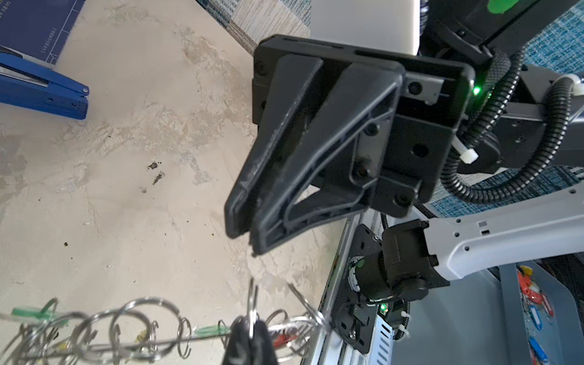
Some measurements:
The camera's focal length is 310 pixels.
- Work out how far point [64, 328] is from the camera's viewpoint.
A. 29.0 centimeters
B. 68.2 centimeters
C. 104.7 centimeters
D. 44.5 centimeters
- A
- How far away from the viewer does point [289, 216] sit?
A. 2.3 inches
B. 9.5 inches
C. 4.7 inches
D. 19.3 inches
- C
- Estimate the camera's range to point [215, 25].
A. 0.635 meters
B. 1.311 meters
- A
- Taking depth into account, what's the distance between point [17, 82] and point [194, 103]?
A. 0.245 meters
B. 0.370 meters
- A
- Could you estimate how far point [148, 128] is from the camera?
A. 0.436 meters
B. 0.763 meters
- A
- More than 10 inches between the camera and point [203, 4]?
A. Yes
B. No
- A
